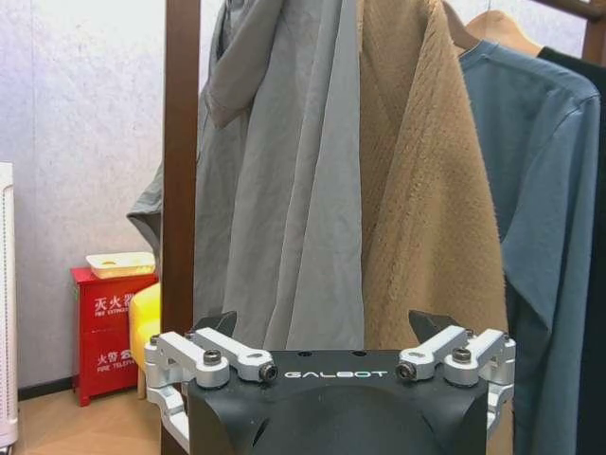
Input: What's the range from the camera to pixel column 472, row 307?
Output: 25.9 cm, roughly.
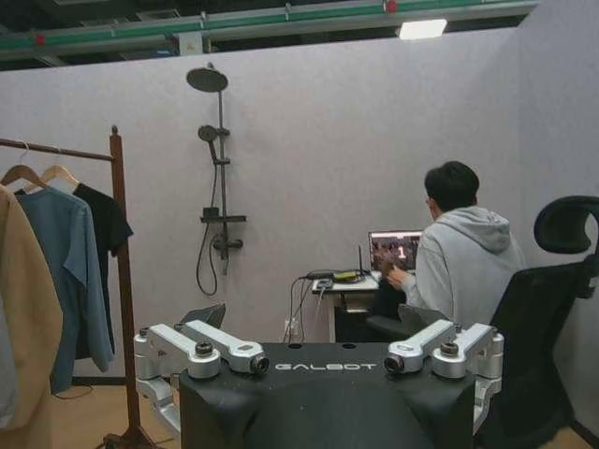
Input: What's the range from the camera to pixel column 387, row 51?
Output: 226.8 cm, roughly.
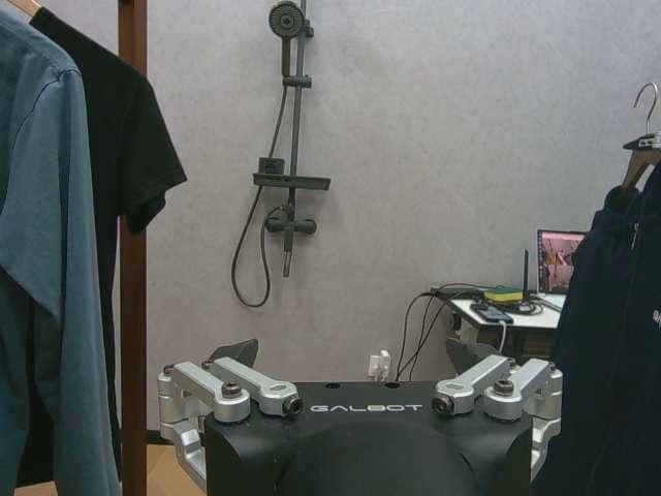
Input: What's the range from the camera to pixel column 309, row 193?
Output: 159.3 cm, roughly.
